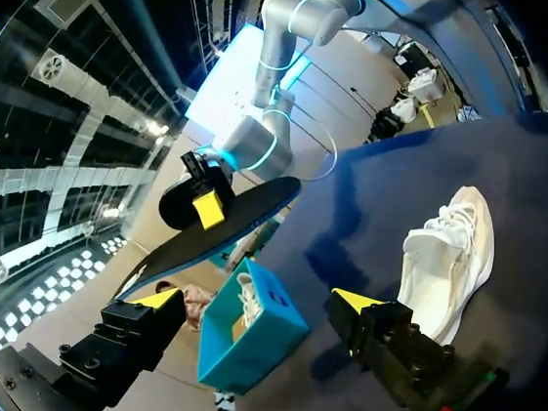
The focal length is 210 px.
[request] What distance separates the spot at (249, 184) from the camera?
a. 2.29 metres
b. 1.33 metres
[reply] a
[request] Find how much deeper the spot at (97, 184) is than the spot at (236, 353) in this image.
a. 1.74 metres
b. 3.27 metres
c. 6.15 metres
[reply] b
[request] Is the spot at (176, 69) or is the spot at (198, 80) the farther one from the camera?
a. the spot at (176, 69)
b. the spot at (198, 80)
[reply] b
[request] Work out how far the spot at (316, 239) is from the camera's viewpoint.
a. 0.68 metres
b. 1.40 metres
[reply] a
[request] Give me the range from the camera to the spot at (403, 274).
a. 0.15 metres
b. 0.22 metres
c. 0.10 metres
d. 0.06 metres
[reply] b
